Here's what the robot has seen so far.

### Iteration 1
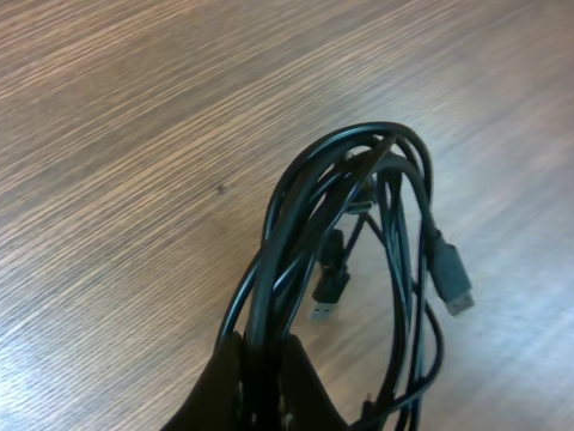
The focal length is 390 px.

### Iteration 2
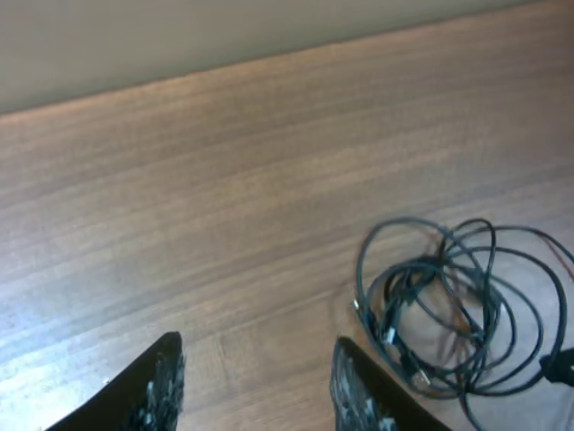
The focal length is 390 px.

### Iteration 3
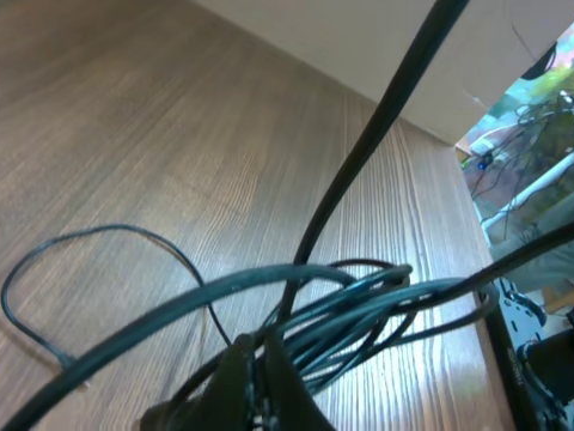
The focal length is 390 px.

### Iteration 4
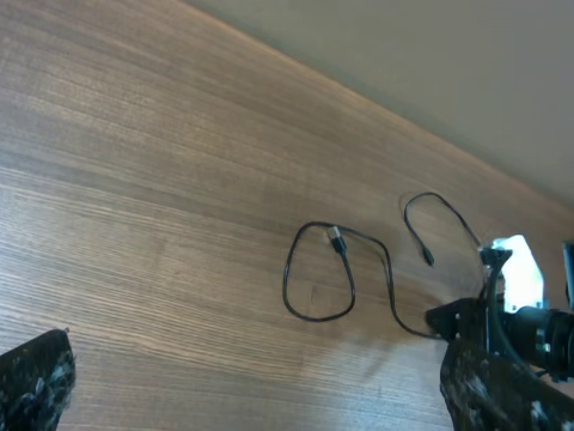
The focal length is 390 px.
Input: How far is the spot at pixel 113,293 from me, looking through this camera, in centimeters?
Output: 32.2
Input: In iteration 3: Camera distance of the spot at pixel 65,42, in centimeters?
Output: 48.4
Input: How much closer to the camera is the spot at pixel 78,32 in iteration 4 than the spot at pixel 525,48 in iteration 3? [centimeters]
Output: 35.5
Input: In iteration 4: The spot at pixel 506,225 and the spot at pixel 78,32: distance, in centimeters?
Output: 64.3
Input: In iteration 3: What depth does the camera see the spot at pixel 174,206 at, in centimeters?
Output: 39.7
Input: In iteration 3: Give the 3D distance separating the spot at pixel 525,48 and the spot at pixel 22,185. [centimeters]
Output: 82.4
